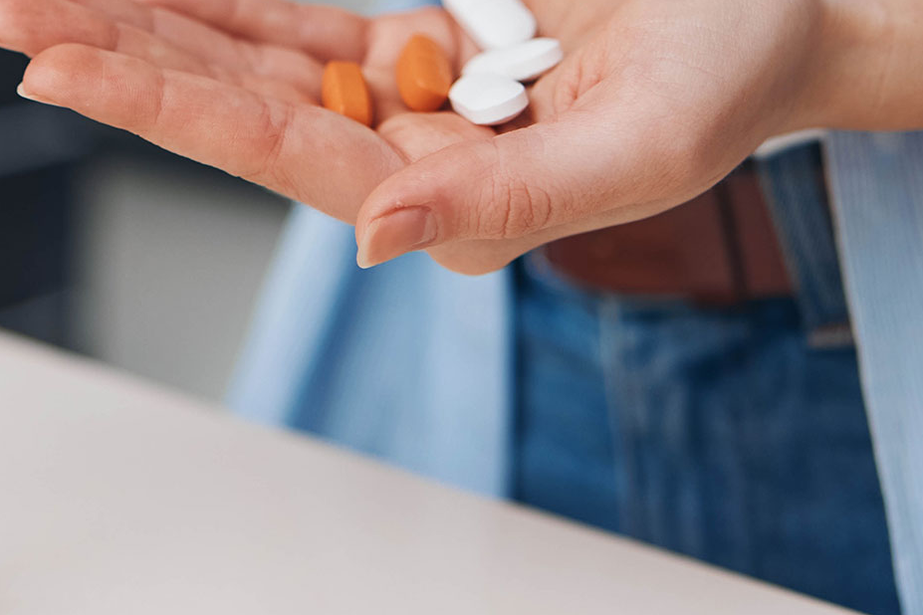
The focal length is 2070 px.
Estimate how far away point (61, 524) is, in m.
0.362
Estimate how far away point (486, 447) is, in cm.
47.8
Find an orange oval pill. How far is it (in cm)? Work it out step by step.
Pixel: (424, 75)
Opposite edges: (420, 35), (426, 112)
Size in pixels = √((426 - 420)² + (112 - 35)²) = 77 px
True size ≈ 1.4 cm
Distance from the camera = focal length × true size / size in pixels = 2070 × 1.4 / 77 = 37.6 cm
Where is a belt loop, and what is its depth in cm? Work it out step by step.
Pixel: (807, 238)
Opposite edges: (787, 149), (833, 345)
Size in pixels = √((833 - 787)² + (345 - 149)²) = 201 px
True size ≈ 4.2 cm
Distance from the camera = focal length × true size / size in pixels = 2070 × 4.2 / 201 = 43.3 cm
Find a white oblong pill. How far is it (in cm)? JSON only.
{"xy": [485, 5], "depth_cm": 40.8}
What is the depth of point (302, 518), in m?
0.367
